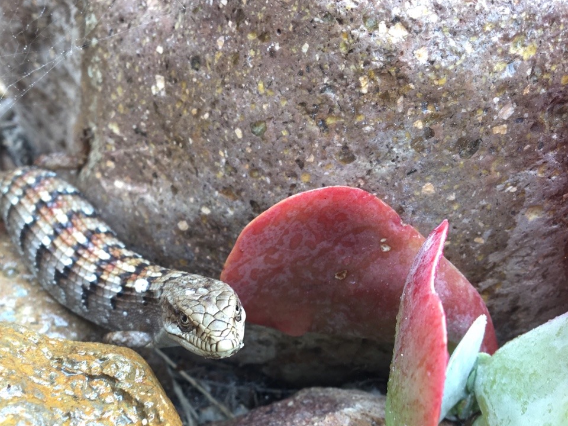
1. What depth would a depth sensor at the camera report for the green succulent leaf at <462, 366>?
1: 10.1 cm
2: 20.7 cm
2: 20.7 cm
